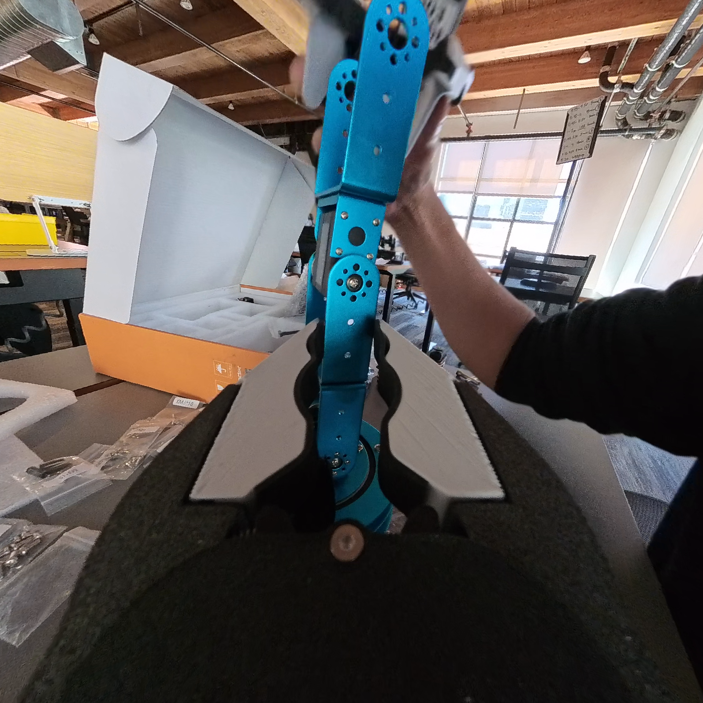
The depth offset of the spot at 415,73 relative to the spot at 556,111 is -4490mm.
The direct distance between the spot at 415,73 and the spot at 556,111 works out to 6589mm.
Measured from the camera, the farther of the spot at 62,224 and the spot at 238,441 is the spot at 62,224.
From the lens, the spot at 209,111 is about 333mm away.
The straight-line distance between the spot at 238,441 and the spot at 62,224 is 3767mm.
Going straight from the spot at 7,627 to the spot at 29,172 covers 1192mm.
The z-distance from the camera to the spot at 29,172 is 838mm.
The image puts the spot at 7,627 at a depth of 160mm.
